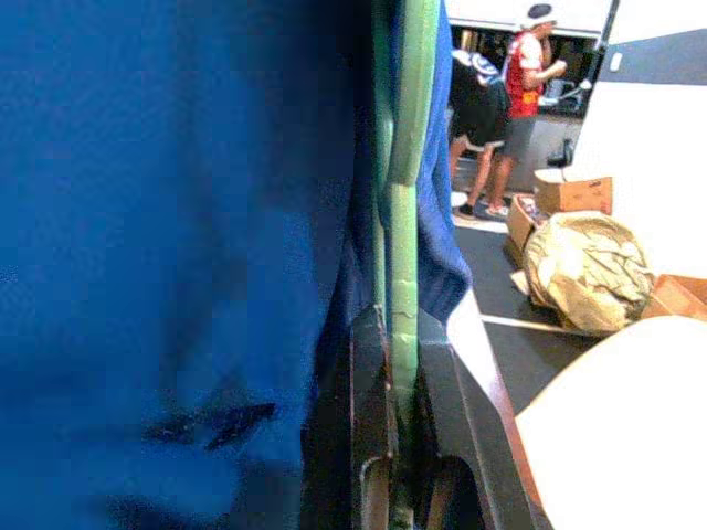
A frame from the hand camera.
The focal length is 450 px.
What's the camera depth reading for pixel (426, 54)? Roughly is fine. ~6 centimetres
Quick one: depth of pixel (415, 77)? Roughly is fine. ~7 centimetres
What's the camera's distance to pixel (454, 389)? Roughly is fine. ~7 centimetres
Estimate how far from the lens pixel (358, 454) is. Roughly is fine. ~6 centimetres
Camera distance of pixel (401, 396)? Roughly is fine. ~8 centimetres
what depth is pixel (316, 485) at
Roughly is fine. ~6 centimetres
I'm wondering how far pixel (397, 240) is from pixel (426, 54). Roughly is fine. ~3 centimetres
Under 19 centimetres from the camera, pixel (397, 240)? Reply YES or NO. YES
